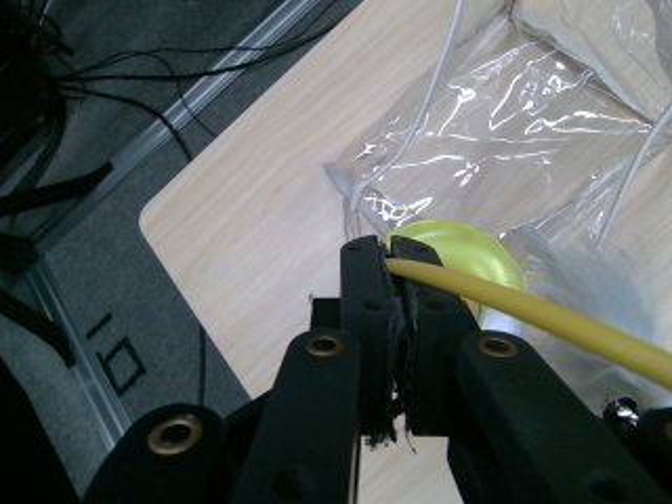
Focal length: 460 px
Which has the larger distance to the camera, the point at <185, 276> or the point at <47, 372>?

point at <47, 372>

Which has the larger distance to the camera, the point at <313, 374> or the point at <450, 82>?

point at <450, 82>

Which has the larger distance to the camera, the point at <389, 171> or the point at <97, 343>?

point at <97, 343>

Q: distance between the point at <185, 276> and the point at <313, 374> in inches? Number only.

18.4

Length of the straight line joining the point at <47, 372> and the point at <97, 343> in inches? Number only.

7.2

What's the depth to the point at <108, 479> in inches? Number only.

2.0

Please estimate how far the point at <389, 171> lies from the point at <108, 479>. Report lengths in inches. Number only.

16.9

